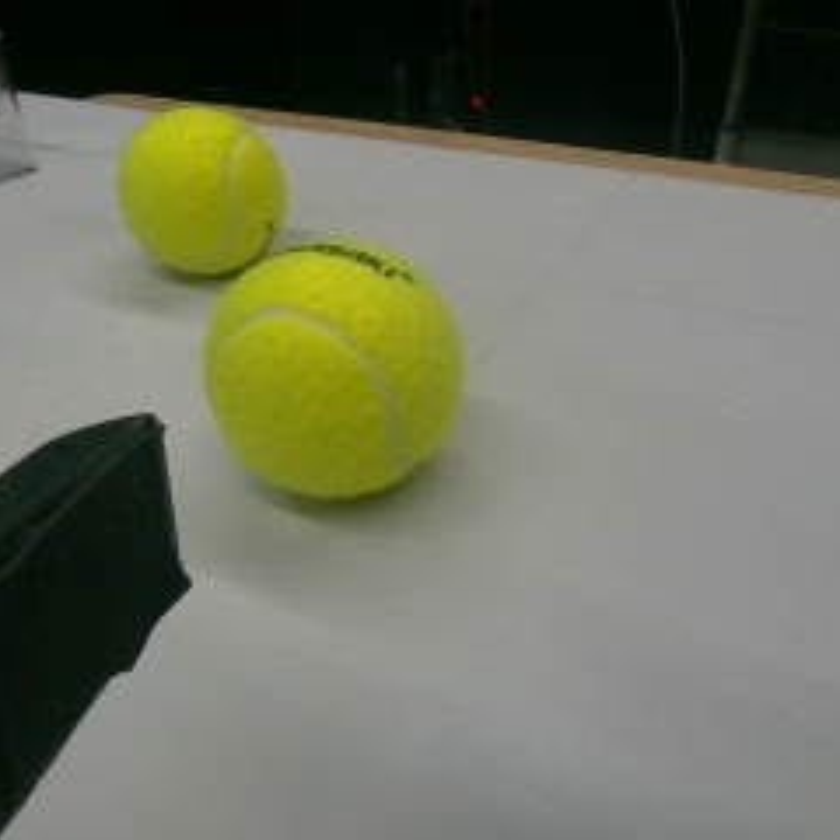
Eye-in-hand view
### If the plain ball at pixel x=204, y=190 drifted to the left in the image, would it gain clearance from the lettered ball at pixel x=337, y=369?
yes

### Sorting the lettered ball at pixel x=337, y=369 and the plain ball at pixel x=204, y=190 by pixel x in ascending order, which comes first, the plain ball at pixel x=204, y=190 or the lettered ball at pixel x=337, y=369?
the plain ball

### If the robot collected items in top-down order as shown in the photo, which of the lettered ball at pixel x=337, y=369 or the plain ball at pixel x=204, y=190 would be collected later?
the lettered ball

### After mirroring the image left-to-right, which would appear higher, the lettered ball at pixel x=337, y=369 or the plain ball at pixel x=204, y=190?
the plain ball

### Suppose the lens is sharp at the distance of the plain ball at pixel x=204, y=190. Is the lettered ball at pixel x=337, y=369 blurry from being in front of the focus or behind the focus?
in front of the focus

